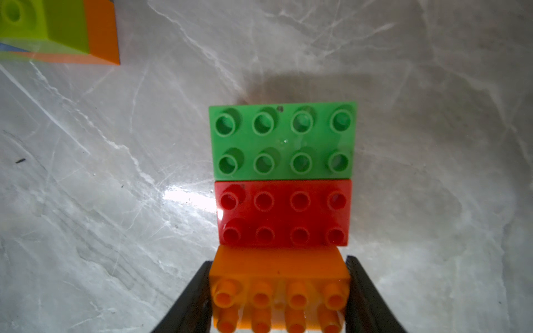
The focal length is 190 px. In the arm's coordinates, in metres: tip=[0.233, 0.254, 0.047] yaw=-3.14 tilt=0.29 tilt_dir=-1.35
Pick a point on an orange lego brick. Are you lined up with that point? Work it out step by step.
Orange lego brick: at (276, 268)
Where the gripper would land: (266, 272)
Gap right in the picture ≈ 0.005 m
Gap up in the picture ≈ 0.009 m
Picture right, in the arm's axes = (cos(yaw), sin(yaw)) = (cos(-3.14), sin(-3.14)) = (-1.000, -0.002)
Picture up, in the arm's axes = (-sin(yaw), cos(yaw)) = (0.002, -1.000)
Move = gap right × picture right + gap up × picture up = 0.005 × (-1.000, -0.002) + 0.009 × (0.002, -1.000) = (-0.005, -0.009) m
Target = tip + move = (0.233, 0.254) + (-0.005, -0.009) = (0.228, 0.245) m
Length of the move = √((-0.005)² + (-0.009)²) = 0.010 m
Lined up (within 0.02 m)? 0.010 < 0.02, so yes
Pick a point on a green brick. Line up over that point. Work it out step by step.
Green brick: at (282, 141)
Where the gripper would land: (266, 272)
Gap right in the picture ≈ 0.006 m
Gap up in the picture ≈ 0.062 m
Picture right, in the arm's axes = (cos(yaw), sin(yaw)) = (cos(-3.14), sin(-3.14)) = (-1.000, -0.002)
Picture up, in the arm's axes = (-sin(yaw), cos(yaw)) = (0.002, -1.000)
Move = gap right × picture right + gap up × picture up = 0.006 × (-1.000, -0.002) + 0.062 × (0.002, -1.000) = (-0.006, -0.062) m
Target = tip + move = (0.233, 0.254) + (-0.006, -0.062) = (0.227, 0.192) m
Length of the move = √((-0.006)² + (-0.062)²) = 0.062 m
Lined up to begin with (within 0.02 m)? 0.062 ≥ 0.02, so no
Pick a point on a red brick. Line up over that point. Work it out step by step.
Red brick: at (284, 213)
Where the gripper would land: (266, 272)
Gap right in the picture ≈ 0.008 m
Gap up in the picture ≈ 0.031 m
Picture right, in the arm's axes = (cos(yaw), sin(yaw)) = (cos(-3.14), sin(-3.14)) = (-1.000, -0.002)
Picture up, in the arm's axes = (-sin(yaw), cos(yaw)) = (0.002, -1.000)
Move = gap right × picture right + gap up × picture up = 0.008 × (-1.000, -0.002) + 0.031 × (0.002, -1.000) = (-0.008, -0.031) m
Target = tip + move = (0.233, 0.254) + (-0.008, -0.031) = (0.225, 0.223) m
Length of the move = √((-0.008)² + (-0.031)²) = 0.032 m
Lined up to begin with (within 0.02 m)? 0.032 ≥ 0.02, so no
